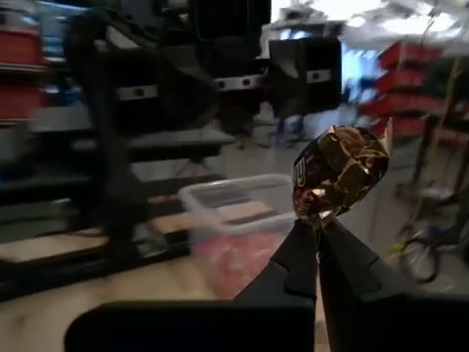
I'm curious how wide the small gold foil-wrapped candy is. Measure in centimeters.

2 cm

